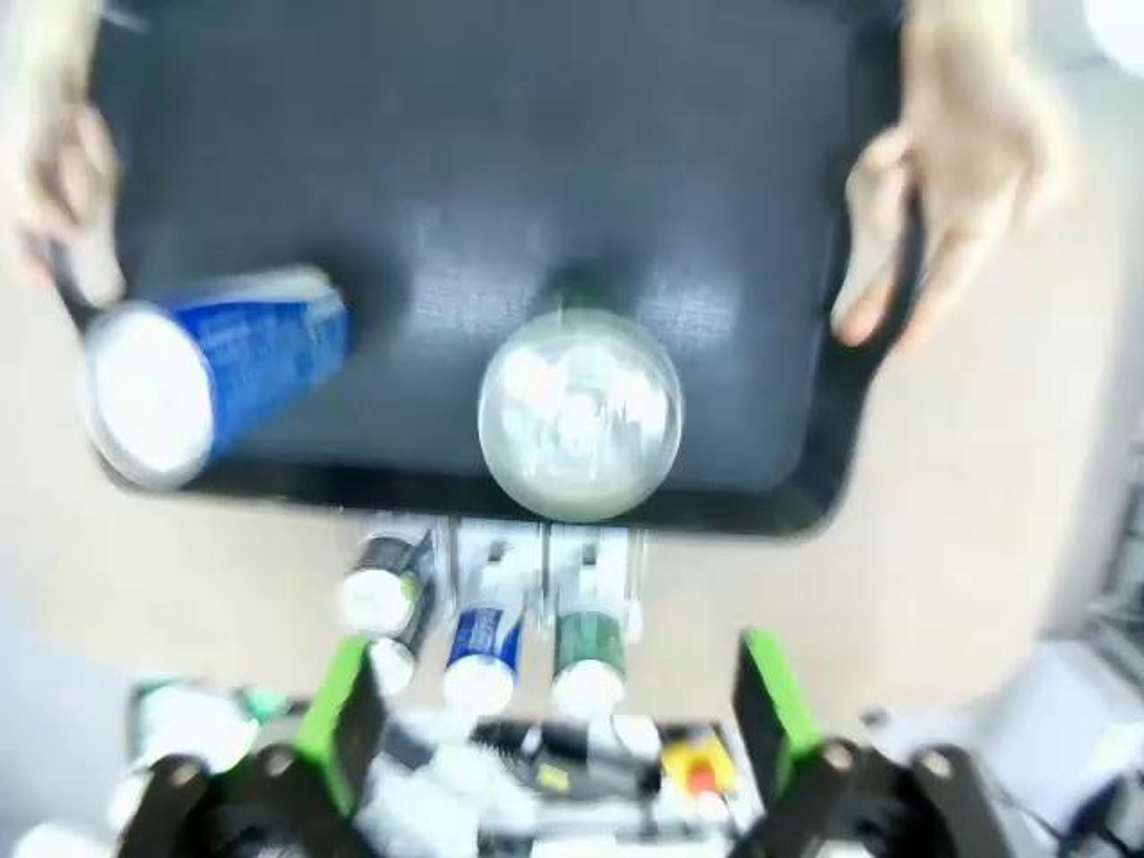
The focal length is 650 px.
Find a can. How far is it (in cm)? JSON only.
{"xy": [483, 669], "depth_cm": 41.3}
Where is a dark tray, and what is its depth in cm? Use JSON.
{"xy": [510, 124], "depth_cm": 32.3}
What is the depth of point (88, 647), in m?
0.590
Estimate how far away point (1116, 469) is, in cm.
148.6
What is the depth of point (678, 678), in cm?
58.7
